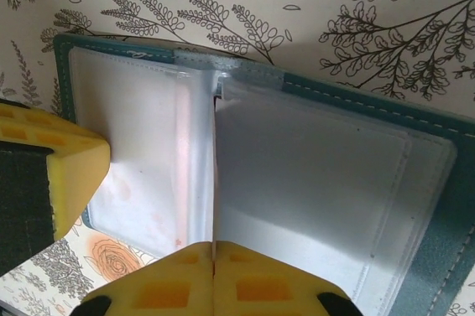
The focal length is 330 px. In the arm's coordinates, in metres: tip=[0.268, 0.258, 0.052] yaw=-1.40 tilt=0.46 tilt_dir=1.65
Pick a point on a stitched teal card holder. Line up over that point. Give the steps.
Stitched teal card holder: at (347, 183)
Going straight down, the gripper lands at: (253, 193)
Error right in the picture ≈ 0.030 m
Error up in the picture ≈ 0.012 m
Picture right, in the arm's axes = (cos(yaw), sin(yaw)) = (cos(-1.40), sin(-1.40)) = (0.170, -0.985)
Picture up, in the arm's axes = (-sin(yaw), cos(yaw)) = (0.985, 0.170)
Move = error right × picture right + error up × picture up = 0.030 × (0.170, -0.985) + 0.012 × (0.985, 0.170) = (0.017, -0.028) m
New position = tip + move = (0.268, 0.258) + (0.017, -0.028) = (0.285, 0.230) m
Distance to move = √(0.017² + (-0.028)²) = 0.033 m
Already lined up (within 0.02 m)? 0.033 ≥ 0.02, so no
